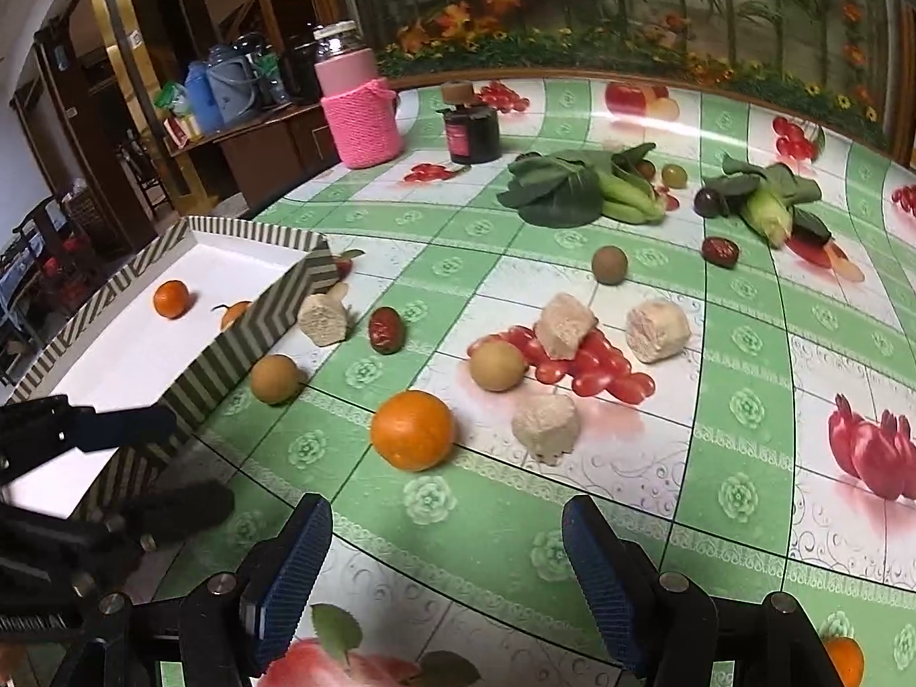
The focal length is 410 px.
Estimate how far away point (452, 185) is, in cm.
35.6
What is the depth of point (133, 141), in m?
2.784
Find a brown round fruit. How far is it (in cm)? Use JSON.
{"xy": [610, 263], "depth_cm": 21.8}
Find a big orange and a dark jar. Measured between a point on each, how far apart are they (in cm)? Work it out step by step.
Big orange: pixel (413, 430), depth ≈ 15.7 cm
Dark jar: pixel (470, 129), depth ≈ 35.4 cm
Gap in the image plane ≈ 28.1 cm
Depth gap = 35.4 − 15.7 = 19.7 cm
Straight-line distance = √(gap in the image plane² + depth gap²) = √(28.1² + 19.7²) = 34.3 cm
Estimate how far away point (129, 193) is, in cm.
252.1
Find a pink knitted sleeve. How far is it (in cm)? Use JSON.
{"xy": [361, 112], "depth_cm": 37.6}
